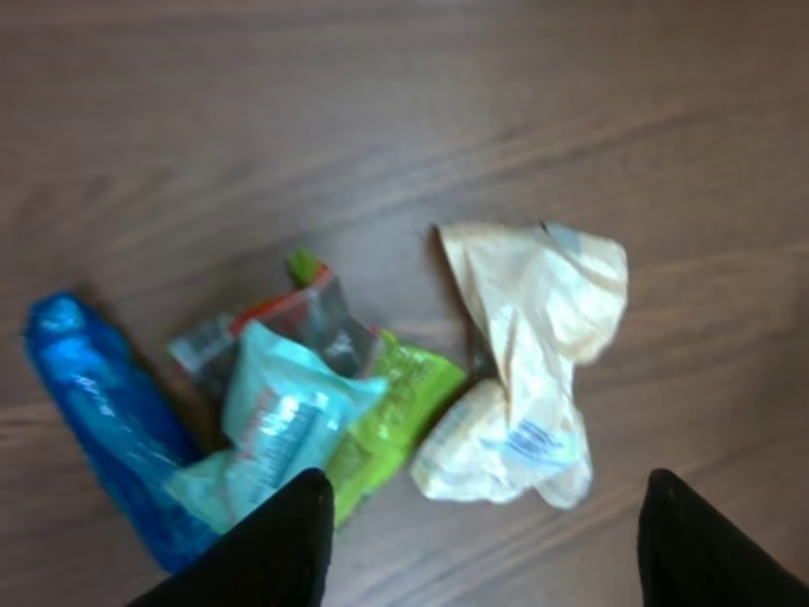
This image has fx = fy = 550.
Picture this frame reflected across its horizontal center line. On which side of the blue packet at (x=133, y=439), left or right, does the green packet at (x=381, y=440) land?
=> right
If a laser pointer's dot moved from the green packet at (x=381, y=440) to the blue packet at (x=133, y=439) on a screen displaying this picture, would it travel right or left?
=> left
